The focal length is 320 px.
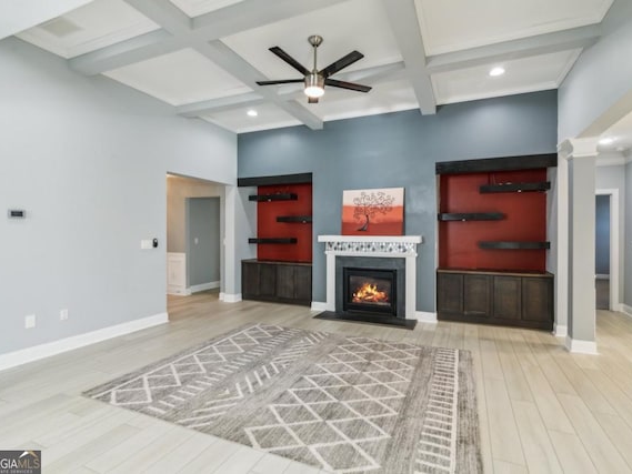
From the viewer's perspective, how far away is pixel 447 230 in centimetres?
538

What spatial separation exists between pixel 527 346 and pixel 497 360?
0.71 m

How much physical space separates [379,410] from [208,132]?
5.24m

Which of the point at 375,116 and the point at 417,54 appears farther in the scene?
the point at 375,116

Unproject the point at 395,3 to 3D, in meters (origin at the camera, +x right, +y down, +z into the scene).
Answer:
(0.65, -1.88, 2.55)

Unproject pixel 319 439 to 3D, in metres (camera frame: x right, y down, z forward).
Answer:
(0.03, 1.36, 2.14)

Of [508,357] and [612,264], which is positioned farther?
[612,264]

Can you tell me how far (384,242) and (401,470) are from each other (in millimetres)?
3612

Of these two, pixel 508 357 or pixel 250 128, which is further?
pixel 250 128

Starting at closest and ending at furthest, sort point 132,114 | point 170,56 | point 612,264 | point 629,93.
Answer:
point 629,93
point 170,56
point 132,114
point 612,264

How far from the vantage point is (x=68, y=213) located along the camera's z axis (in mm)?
3855

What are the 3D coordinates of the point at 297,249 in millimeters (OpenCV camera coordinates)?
(-380, 253, 6617)

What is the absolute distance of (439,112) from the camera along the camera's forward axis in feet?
16.2

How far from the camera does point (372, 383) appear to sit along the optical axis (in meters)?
2.94

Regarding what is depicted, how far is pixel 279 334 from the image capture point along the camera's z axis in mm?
4393

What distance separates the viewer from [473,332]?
14.5 feet

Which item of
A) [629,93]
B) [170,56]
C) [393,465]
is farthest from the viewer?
[170,56]

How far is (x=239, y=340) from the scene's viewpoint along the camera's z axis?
4.15 m

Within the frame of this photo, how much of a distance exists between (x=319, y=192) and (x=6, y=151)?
405cm

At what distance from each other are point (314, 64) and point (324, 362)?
123 inches

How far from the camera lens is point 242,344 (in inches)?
157

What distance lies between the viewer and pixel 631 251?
530cm

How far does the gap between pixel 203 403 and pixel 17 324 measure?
2.38 metres
